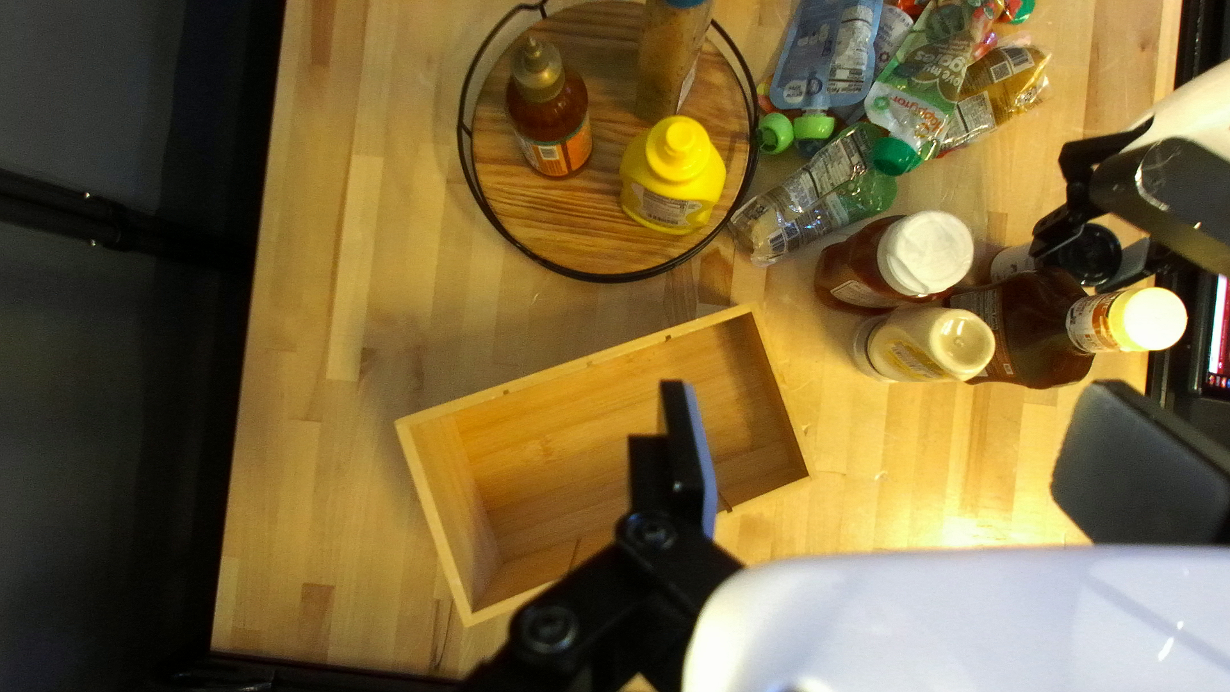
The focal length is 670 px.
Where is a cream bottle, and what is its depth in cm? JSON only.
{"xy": [925, 346], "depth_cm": 44.1}
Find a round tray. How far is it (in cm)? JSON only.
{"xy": [596, 237], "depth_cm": 55.2}
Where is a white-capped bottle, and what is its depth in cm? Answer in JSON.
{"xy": [925, 252], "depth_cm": 42.2}
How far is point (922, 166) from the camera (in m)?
0.570
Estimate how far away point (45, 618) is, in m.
0.581
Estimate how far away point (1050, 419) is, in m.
0.565
